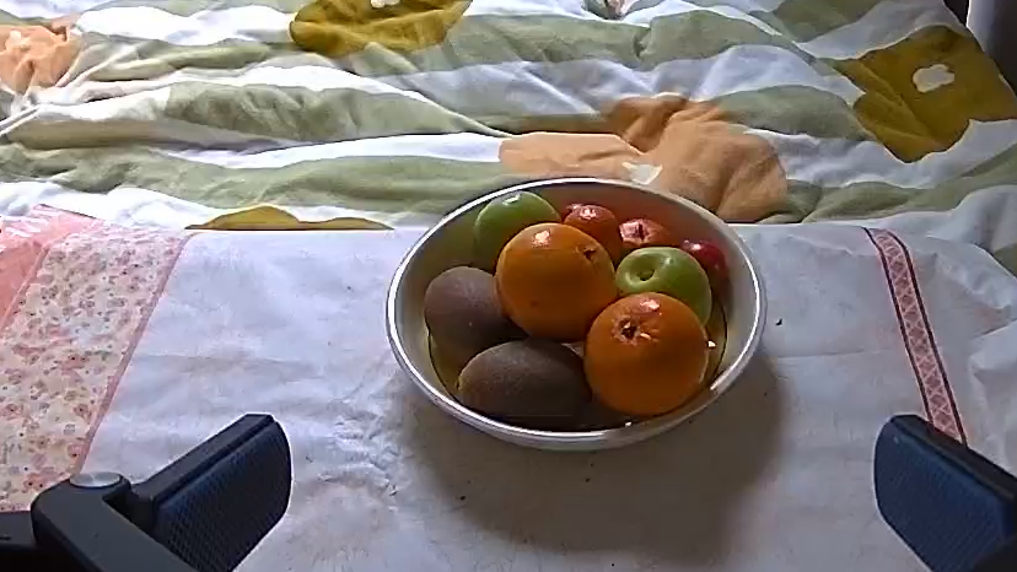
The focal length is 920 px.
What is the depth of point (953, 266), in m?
0.520
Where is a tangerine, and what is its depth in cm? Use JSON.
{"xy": [550, 275], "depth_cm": 44.5}
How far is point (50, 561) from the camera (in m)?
0.076
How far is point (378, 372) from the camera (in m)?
0.489
